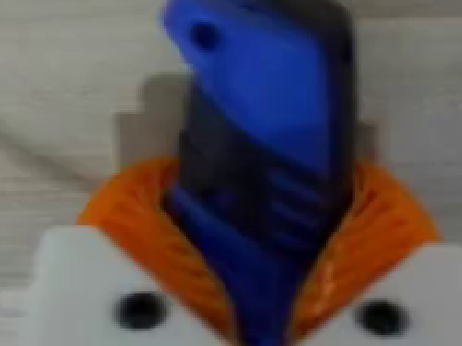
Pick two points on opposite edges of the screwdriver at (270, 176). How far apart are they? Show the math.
Physical span ≈ 4.7 cm
Edge pixels: (175, 178), (354, 176)
Apparent span = √((354 - 175)² + (178 - 176)²) = 179 px
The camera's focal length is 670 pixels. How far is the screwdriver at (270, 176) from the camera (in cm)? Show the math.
Distance = focal length · physical span / apparent span = 670 · 4.7 / 179 = 17.6 cm
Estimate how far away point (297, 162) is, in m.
0.168
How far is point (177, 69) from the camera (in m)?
0.191
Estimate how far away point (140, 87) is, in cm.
19.4
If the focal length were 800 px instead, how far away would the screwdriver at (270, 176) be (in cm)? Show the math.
Distance = focal length · physical span / apparent span = 800 · 4.7 / 179 = 21.0 cm
